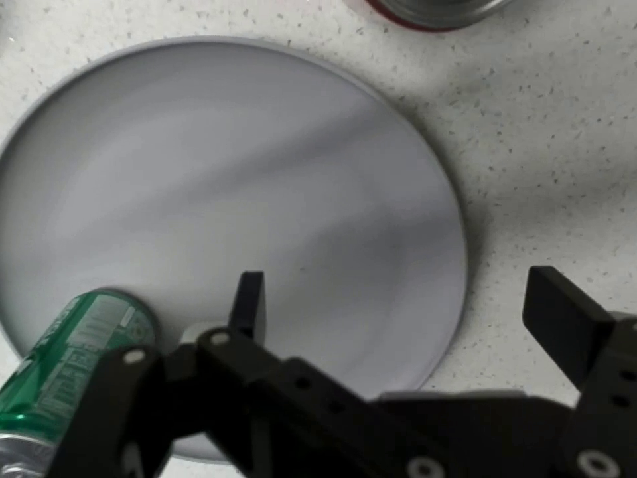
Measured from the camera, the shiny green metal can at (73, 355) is 9 inches away.
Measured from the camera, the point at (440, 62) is 9 inches away.
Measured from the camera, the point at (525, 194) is 10 inches away.
